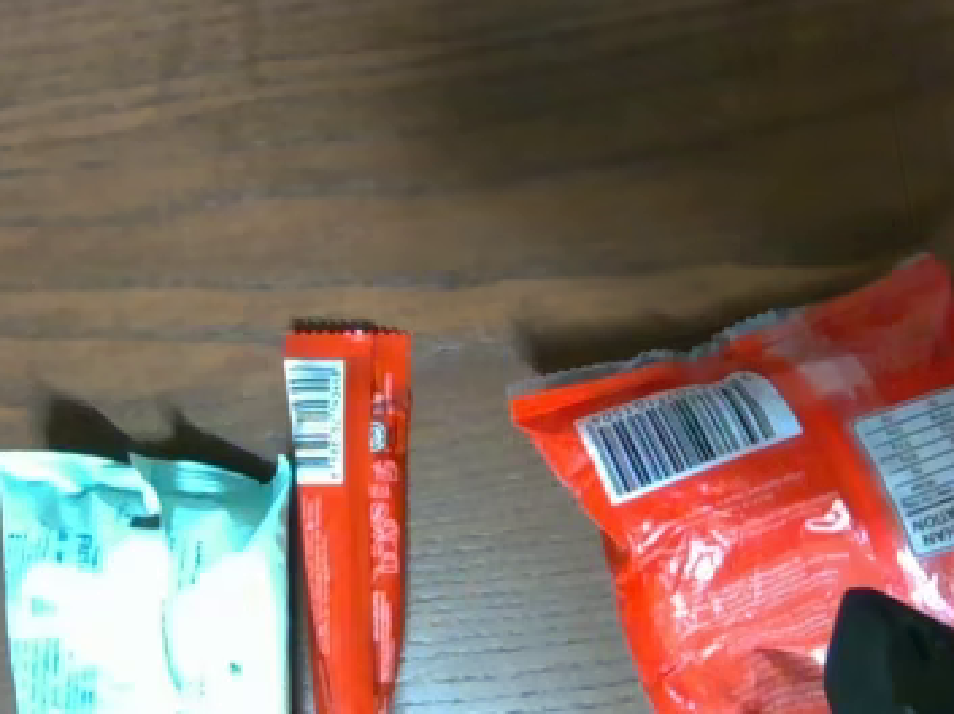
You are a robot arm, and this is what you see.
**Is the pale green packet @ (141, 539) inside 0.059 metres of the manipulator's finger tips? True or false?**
false

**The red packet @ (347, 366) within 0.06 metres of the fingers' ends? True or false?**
false

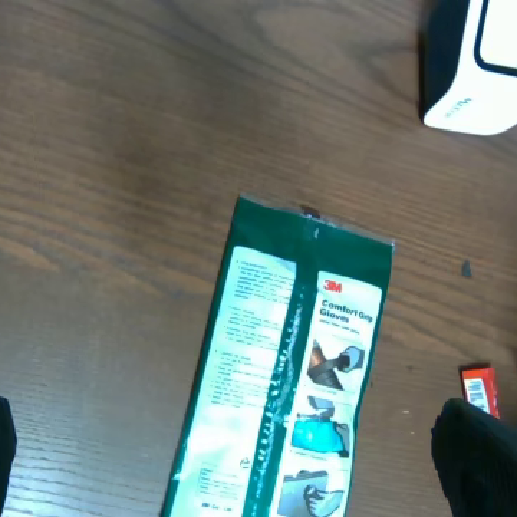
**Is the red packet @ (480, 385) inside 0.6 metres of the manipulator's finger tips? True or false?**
true

